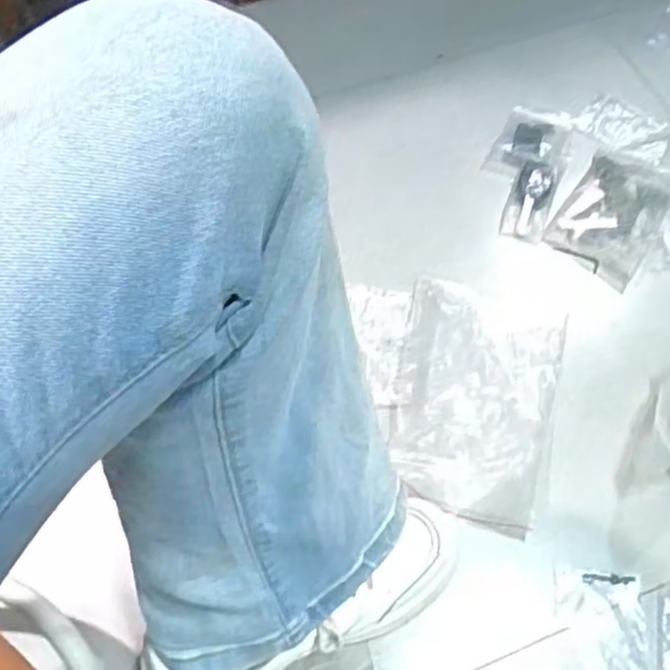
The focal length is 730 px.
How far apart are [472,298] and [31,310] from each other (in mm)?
528

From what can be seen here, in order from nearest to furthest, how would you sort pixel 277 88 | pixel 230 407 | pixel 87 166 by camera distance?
pixel 87 166 < pixel 277 88 < pixel 230 407

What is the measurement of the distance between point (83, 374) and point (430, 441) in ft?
1.39

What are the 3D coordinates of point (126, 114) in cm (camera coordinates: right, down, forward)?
(-6.4, -6.8, 22.2)

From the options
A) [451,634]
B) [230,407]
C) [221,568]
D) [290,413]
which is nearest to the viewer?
[230,407]

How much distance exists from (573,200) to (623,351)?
170 mm

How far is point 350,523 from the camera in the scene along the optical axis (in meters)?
0.44

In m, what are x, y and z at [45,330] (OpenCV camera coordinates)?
(-0.092, -0.001, 0.230)

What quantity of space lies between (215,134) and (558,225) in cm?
57.4

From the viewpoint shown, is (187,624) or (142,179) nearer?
(142,179)

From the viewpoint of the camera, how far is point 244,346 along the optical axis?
10.91 inches

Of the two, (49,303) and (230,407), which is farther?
(230,407)

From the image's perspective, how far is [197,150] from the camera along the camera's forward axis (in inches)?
8.98

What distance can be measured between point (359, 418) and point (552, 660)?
292 millimetres

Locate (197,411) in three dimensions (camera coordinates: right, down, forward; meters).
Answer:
(-0.056, 0.031, 0.295)

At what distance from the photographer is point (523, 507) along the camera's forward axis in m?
0.61

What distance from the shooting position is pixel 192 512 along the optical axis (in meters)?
0.34

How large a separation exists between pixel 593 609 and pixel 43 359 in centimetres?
49.5

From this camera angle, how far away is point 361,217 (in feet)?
2.62

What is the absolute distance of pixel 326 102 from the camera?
843mm

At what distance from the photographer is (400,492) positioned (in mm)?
487

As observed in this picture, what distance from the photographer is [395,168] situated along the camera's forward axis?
2.700ft
